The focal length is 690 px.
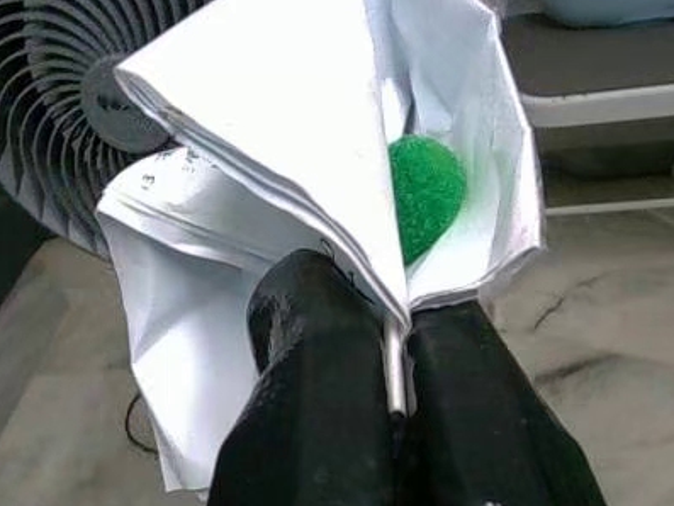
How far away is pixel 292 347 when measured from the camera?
0.069 m

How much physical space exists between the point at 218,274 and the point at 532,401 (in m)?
0.070

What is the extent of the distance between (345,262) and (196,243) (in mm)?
43

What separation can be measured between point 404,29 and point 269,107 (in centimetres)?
4.1

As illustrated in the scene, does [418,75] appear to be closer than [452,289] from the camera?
No

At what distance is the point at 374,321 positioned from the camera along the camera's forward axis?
76 millimetres

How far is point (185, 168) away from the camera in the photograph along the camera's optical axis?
0.118 meters

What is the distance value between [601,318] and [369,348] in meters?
1.125

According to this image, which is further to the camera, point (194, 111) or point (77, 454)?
point (77, 454)

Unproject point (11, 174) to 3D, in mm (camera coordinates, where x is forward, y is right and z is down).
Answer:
(471, -226, -54)

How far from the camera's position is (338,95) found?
0.308ft

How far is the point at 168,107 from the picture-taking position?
8.9 centimetres

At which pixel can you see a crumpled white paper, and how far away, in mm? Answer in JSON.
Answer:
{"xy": [320, 182], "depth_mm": 84}

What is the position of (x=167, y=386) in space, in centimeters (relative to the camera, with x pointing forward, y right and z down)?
(12.3, -3.1, 2.4)

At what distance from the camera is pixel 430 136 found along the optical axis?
11.8 cm

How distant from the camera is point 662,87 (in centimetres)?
88.5

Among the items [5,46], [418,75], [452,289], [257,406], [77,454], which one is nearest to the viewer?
[257,406]

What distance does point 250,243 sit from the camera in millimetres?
115
